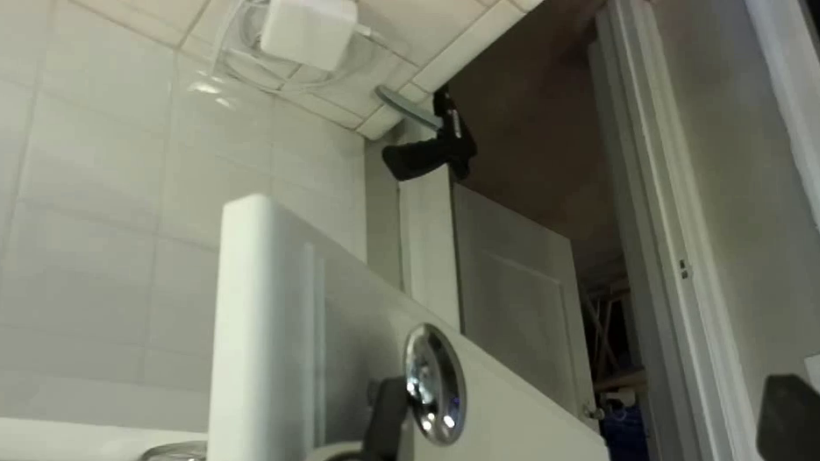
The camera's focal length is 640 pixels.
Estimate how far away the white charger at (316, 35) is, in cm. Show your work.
True size ≈ 8.8 cm
Edge pixels: (260, 35), (351, 35)
Apparent size = 351 - 260 = 91 px
Depth = focal length × true size / apparent size = 640 × 8.8 / 91 = 61.9 cm
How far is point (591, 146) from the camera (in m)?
2.442
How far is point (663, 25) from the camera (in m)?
1.826
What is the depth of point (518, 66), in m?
1.998
